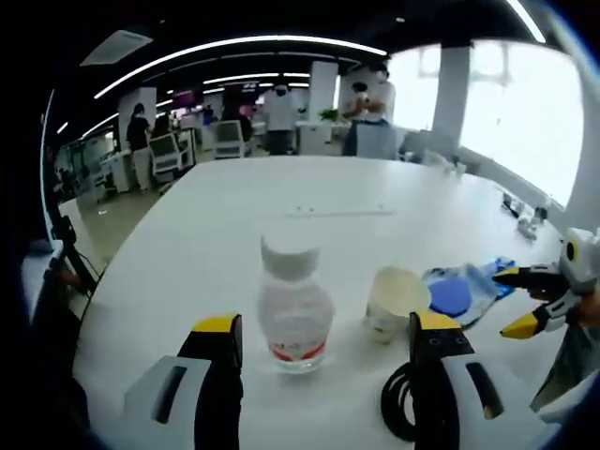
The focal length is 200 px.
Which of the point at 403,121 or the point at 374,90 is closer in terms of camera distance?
the point at 374,90

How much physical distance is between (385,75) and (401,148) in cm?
116.0

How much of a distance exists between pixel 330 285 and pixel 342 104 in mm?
5785

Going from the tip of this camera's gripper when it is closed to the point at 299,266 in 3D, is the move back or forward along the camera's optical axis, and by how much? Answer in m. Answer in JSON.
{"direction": "back", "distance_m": 0.026}

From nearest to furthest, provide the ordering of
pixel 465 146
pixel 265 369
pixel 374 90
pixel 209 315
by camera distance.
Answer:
pixel 265 369, pixel 209 315, pixel 374 90, pixel 465 146

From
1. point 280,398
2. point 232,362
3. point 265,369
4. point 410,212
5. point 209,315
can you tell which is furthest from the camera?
point 410,212

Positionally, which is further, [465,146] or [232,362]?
[465,146]

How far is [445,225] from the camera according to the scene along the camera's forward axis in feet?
1.600

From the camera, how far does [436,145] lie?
6.426 feet

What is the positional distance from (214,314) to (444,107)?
336.5 centimetres

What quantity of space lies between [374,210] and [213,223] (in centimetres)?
40.9

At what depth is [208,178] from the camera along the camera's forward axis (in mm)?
660

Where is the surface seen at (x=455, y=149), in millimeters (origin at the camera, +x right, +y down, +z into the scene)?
(1874, -1135, 2124)

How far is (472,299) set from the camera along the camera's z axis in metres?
0.264

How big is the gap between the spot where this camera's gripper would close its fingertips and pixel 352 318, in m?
0.155

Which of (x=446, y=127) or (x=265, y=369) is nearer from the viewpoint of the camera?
(x=265, y=369)

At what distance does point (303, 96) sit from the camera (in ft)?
15.056

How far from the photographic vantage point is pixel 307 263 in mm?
100

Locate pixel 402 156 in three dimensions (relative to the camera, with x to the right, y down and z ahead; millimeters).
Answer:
(956, -871, 2050)

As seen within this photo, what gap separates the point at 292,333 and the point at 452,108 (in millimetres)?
3230

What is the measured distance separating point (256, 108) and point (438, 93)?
289.9 centimetres

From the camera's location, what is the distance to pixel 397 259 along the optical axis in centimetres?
36.1

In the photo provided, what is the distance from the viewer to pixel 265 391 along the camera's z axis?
16.0cm

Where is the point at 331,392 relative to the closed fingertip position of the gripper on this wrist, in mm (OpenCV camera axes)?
(15, 127, 42)

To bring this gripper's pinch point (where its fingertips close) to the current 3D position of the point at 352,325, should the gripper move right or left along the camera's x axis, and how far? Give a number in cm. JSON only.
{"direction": "right", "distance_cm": 4.6}

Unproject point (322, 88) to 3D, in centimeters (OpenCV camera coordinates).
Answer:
(8.0, -386.8, 439.1)

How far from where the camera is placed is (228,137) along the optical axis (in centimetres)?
215.1
